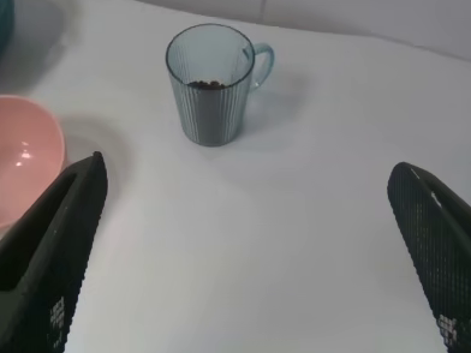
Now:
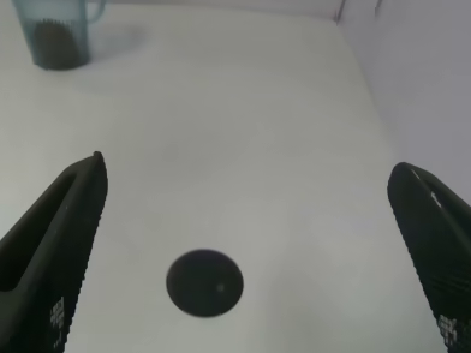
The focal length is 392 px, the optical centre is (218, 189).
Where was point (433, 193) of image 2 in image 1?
on the gripper
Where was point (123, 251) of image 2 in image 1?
out of view
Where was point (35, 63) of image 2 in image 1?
[186, 135]
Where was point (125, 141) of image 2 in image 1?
[263, 273]
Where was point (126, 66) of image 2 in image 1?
[277, 147]
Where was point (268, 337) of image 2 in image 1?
out of view
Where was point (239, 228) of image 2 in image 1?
out of view
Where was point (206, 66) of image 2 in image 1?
[366, 161]
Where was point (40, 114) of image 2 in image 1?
[183, 215]
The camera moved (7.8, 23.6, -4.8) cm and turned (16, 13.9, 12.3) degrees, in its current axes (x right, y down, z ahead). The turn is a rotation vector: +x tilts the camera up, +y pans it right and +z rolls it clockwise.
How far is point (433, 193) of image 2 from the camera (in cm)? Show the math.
Same point in image 1: it moves with the camera, so can't triangulate
Depth: about 10.6 cm
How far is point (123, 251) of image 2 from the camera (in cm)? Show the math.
Same point in image 1: out of view, so can't triangulate
Depth: about 31.3 cm
